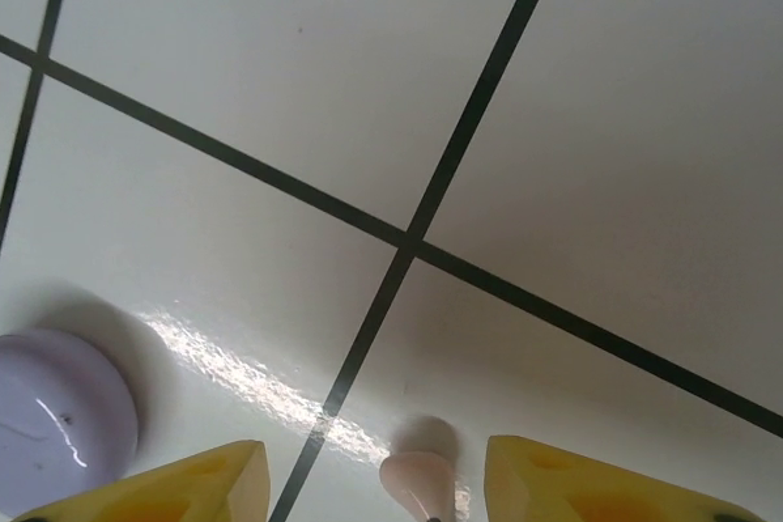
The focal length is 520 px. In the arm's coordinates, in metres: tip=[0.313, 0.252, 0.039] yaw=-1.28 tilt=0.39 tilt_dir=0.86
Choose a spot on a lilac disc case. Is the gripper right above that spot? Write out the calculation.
Lilac disc case: pixel (38, 414)
Spot straight below the gripper: (399, 408)
Gap right in the picture ≈ -0.083 m
Gap up in the picture ≈ 0.000 m
Picture right, in the arm's axes = (cos(yaw), sin(yaw)) = (cos(-1.28), sin(-1.28)) = (0.287, -0.958)
Picture up, in the arm's axes = (-sin(yaw), cos(yaw)) = (0.958, 0.287)
Move = gap right · picture right + gap up · picture up = -0.083 · (0.287, -0.958) + 0.000 · (0.958, 0.287) = (-0.024, 0.080) m
Goal = tip + move = (0.313, 0.252) + (-0.024, 0.080) = (0.289, 0.332) m
Distance to move = √((-0.024)² + 0.080²) = 0.084 m
Lined up (within 0.02 m)? 0.084 ≥ 0.02, so no
